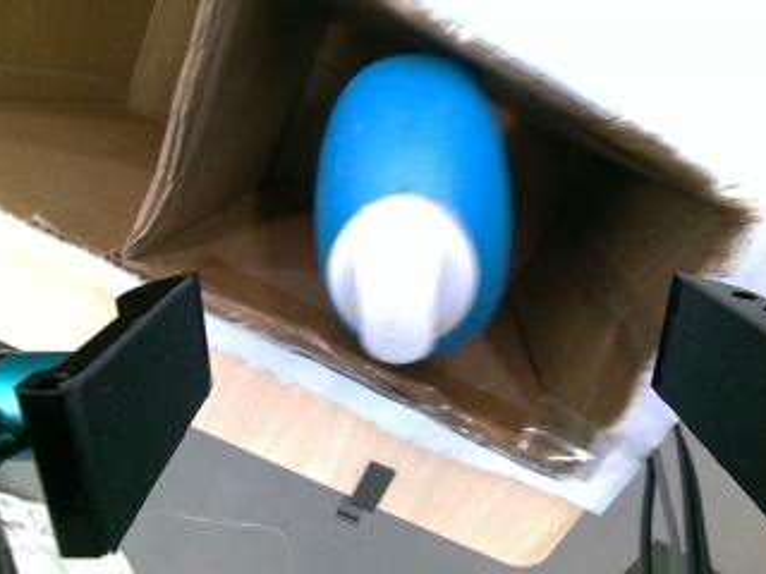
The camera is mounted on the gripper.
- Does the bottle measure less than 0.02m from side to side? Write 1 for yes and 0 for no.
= 0
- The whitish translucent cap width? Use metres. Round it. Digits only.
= 0.03
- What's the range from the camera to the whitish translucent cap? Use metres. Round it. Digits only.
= 0.10
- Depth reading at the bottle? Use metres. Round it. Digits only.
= 0.12
